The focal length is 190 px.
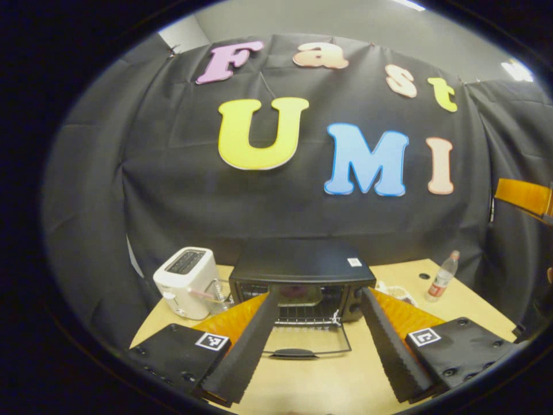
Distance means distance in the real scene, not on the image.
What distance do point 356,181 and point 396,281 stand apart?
488 millimetres

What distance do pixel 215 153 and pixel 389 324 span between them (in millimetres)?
730

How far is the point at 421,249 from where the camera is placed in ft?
2.244

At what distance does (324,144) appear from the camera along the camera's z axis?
62.6 cm

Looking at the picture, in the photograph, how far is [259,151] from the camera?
0.650 m

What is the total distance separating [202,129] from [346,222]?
0.723 meters

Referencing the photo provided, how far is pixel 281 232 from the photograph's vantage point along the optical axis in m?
0.713

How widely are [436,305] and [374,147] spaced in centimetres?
72.4

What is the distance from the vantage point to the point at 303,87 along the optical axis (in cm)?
58.5

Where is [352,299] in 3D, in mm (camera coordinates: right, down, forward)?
(177, 261, 373)

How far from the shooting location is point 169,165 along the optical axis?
0.677m

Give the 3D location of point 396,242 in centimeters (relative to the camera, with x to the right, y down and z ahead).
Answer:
(52.9, 18.5, 68.6)

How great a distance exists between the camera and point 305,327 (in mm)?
397

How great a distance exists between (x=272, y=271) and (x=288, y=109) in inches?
24.40

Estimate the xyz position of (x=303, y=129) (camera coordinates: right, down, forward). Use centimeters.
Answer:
(8.8, -32.9, 62.8)

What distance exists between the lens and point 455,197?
603 millimetres

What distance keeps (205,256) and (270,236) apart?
27.7cm

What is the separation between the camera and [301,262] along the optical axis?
444 millimetres

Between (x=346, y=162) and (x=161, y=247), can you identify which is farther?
(x=161, y=247)

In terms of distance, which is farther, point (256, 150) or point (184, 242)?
point (184, 242)

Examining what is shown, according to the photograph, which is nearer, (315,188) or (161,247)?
(315,188)
